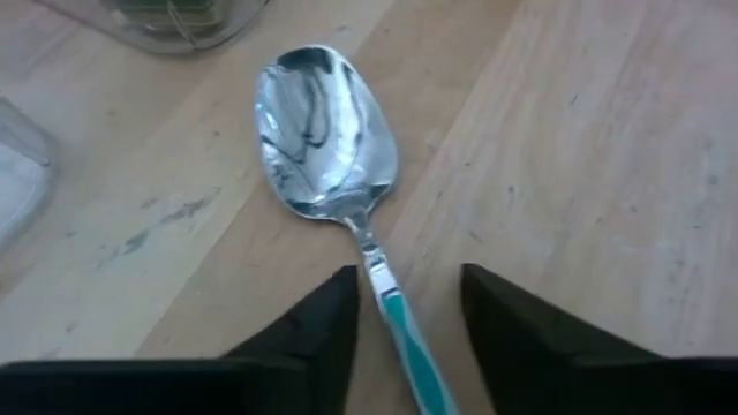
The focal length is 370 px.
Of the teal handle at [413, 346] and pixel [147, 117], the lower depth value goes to the teal handle at [413, 346].
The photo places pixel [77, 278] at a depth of 11.4cm.
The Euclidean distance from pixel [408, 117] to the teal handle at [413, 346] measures 7.8cm.
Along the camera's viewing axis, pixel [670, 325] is 10.4cm out.
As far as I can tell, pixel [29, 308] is 11.1cm from the camera.
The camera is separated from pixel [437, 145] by 12.9cm.
